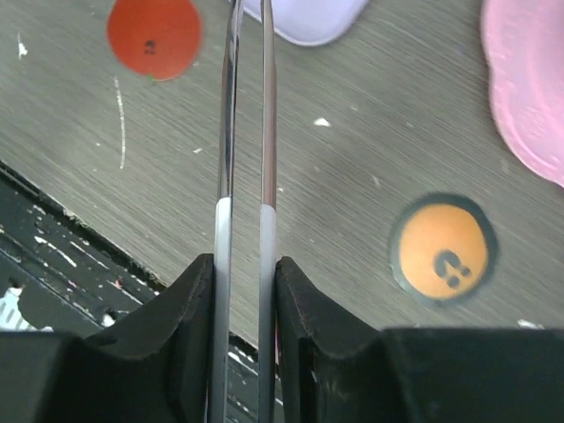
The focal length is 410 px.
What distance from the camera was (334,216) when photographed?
1.123ft

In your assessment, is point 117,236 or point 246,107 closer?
point 246,107

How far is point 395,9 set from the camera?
32.1cm

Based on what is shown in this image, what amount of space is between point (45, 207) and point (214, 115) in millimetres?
183

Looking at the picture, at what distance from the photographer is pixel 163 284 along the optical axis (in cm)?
36.5

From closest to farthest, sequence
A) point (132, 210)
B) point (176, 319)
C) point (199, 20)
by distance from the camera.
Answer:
point (176, 319) → point (199, 20) → point (132, 210)

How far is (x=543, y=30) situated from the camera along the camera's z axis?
1.007 ft

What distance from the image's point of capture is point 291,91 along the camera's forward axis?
0.34 metres

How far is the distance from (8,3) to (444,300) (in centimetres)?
45.9

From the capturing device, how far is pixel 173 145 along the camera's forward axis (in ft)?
1.15

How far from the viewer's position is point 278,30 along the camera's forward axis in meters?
0.33

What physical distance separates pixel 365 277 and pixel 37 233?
302mm

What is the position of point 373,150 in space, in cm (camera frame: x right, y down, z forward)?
(7.2, -4.9, 33.4)

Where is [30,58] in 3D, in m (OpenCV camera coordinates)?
(-0.228, -0.139, 0.356)

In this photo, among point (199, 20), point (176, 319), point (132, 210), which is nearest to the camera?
point (176, 319)

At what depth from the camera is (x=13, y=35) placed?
35.5cm

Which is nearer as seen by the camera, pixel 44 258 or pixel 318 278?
pixel 318 278

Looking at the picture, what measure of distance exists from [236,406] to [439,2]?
0.37m

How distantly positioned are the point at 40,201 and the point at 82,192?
4.5 cm

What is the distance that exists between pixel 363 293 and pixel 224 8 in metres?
0.26

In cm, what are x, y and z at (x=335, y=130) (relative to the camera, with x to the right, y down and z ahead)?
(4.3, -6.5, 33.5)

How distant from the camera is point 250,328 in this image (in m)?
0.36

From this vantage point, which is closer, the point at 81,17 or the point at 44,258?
the point at 81,17
